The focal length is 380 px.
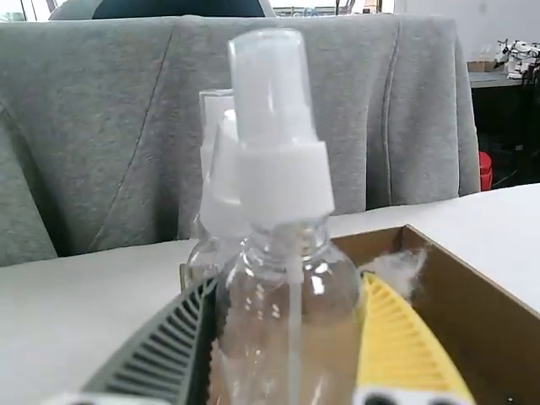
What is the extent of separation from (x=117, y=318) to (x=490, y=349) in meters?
0.25

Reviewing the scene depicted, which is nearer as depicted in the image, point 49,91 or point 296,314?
point 296,314

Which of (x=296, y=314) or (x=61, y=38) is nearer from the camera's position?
(x=296, y=314)

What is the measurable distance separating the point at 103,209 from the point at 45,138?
0.270 ft

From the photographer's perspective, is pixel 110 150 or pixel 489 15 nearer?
pixel 110 150

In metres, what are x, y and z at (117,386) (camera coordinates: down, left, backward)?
(0.038, 0.029, -0.078)

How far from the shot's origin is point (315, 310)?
0.10 m

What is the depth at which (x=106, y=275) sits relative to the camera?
0.33m

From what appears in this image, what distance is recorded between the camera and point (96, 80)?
33.9 cm

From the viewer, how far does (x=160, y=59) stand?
0.34 m

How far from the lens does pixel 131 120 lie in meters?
0.35

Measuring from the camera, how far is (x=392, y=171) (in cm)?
43.8

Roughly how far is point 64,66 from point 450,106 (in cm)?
37.7

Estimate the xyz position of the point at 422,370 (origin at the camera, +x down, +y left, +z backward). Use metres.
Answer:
(0.035, -0.033, -0.079)

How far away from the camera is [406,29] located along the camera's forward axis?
1.193 ft

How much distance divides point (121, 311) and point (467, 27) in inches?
102.05

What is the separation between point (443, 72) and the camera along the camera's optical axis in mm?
390
